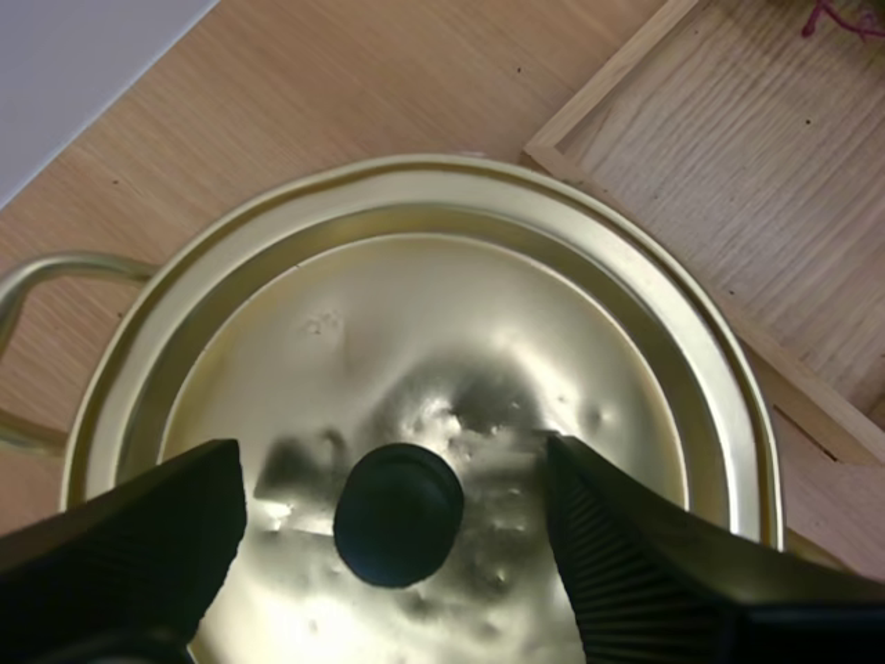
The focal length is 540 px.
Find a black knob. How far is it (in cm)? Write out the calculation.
Location: (401, 505)
Endpoints: (341, 494), (454, 537)
Size in the image = √((454 - 341)² + (537 - 494)²) = 121 px
Real size ≈ 2.3 cm
Depth = focal length × real size / size in the image = 540 × 2.3 / 121 = 10.3 cm
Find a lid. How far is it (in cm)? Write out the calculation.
Location: (450, 305)
Endpoints: (80, 411), (763, 408)
Size in the image = √((763 - 80)² + (411 - 408)²) = 683 px
Real size ≈ 16.6 cm
Depth = focal length × real size / size in the image = 540 × 16.6 / 683 = 13.1 cm
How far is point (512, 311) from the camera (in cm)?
13.4
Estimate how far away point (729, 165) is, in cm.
20.2
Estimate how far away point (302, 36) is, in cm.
22.6
